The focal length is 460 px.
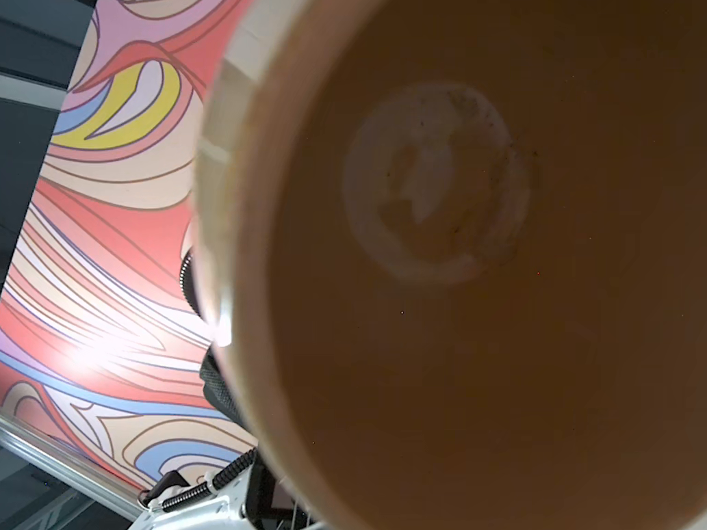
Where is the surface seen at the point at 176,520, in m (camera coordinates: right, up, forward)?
(-0.132, -0.185, 0.385)

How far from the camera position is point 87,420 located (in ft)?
2.912

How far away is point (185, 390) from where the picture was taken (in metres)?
0.829

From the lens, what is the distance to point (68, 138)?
2.688 feet

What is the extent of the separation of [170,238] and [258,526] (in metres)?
0.563

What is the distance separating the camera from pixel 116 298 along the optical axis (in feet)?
2.745

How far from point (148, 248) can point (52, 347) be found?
245 millimetres

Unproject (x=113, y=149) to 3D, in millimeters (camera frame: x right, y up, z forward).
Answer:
(-363, 169, 802)

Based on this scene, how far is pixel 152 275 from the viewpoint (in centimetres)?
81.5

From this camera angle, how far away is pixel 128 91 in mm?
783

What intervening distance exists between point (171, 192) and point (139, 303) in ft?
0.596

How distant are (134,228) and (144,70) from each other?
22.7 cm

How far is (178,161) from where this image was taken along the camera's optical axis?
0.777m

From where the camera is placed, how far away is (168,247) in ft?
2.627

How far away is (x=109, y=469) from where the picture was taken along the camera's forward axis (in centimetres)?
89.1

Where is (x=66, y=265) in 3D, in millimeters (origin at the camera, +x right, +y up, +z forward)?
(-455, -2, 851)
